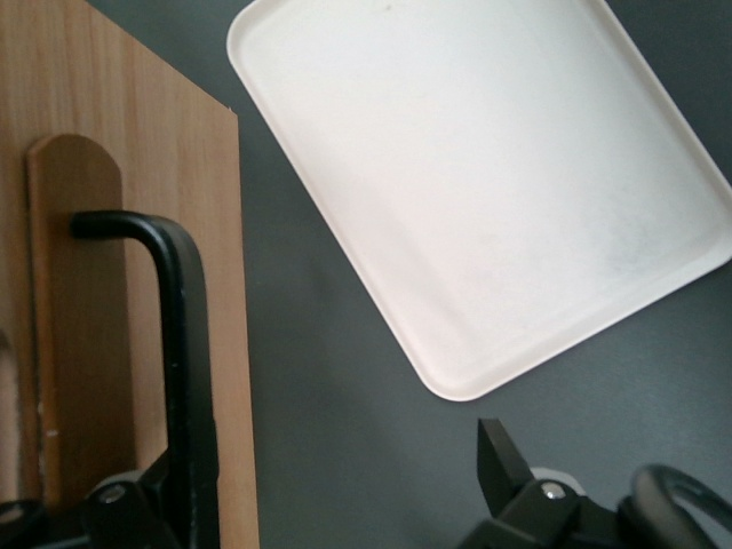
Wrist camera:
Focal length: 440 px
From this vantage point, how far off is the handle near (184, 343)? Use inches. Roughly 5 inches.
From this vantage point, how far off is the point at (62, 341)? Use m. Roughly 0.12 metres.
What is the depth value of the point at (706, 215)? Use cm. Roughly 33 centimetres.
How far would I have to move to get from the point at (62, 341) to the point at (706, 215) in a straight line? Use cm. Roughly 40 centimetres.
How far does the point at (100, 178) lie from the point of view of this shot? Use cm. Roughly 14 centimetres.
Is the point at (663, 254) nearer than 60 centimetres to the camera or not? Yes.
